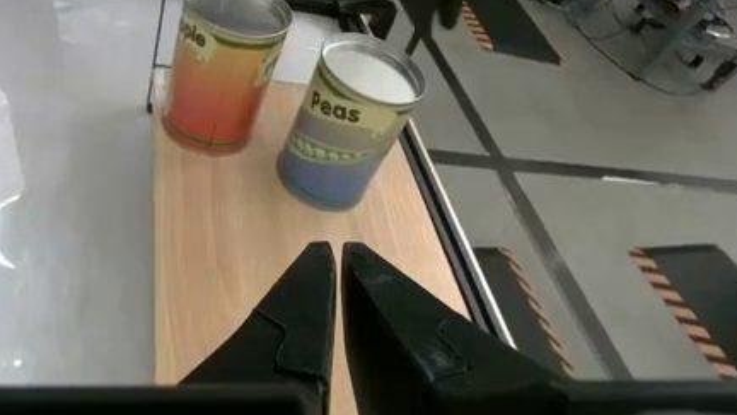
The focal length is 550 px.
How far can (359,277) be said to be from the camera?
0.294 ft

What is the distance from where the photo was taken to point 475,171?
2.017 metres

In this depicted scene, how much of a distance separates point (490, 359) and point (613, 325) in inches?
73.19

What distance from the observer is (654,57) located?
3130mm

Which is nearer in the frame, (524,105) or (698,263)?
(698,263)

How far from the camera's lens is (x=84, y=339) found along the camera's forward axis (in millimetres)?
304

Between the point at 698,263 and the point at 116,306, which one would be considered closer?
the point at 116,306

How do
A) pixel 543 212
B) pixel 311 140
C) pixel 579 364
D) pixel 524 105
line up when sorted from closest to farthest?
pixel 311 140 → pixel 579 364 → pixel 543 212 → pixel 524 105

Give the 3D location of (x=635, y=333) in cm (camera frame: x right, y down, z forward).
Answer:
(77.4, 36.8, 176.8)

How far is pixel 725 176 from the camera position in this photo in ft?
8.846

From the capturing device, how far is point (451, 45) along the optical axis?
2610 mm

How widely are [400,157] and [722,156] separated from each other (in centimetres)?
287.9

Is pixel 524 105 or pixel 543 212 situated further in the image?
pixel 524 105

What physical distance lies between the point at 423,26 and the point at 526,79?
8.291 feet

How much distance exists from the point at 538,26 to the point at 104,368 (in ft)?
10.638

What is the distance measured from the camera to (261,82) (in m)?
0.341

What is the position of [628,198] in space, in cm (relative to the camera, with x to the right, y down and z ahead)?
(98.2, -3.7, 227.5)

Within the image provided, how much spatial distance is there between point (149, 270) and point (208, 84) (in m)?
0.126

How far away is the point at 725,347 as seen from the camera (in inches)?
74.16

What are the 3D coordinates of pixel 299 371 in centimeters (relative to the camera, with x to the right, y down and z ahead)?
(-0.8, 1.8, 6.2)

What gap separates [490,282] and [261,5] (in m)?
1.417

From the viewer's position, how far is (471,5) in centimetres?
299.3

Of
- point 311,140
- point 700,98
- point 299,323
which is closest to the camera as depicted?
point 299,323
